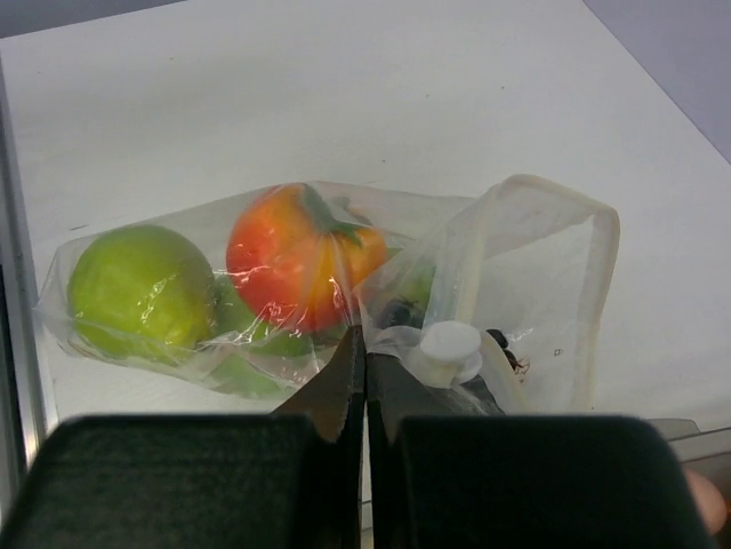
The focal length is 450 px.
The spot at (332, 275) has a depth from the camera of 0.213 m.
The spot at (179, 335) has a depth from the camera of 0.209 m.
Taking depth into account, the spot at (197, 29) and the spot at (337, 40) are 0.168 m apart.
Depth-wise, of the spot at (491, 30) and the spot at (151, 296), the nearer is the spot at (151, 296).
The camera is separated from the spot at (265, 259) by 0.219 m.
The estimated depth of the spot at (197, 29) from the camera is 0.528 m.
